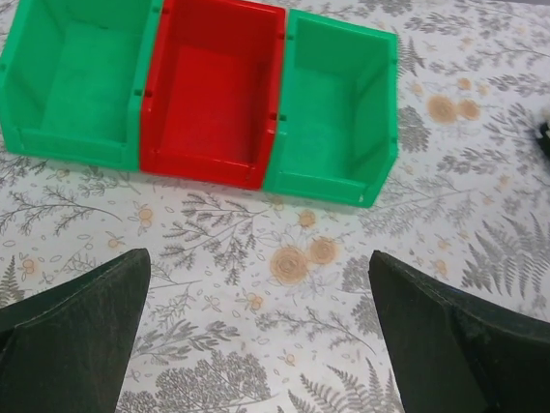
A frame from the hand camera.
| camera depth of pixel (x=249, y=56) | 44 centimetres |
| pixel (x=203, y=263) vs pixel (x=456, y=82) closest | Pixel (x=203, y=263) |
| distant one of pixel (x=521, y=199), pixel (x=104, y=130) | Pixel (x=521, y=199) |
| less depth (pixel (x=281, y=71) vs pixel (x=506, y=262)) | Pixel (x=281, y=71) |
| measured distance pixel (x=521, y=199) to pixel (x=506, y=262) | 9 centimetres |
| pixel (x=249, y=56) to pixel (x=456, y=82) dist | 28 centimetres |
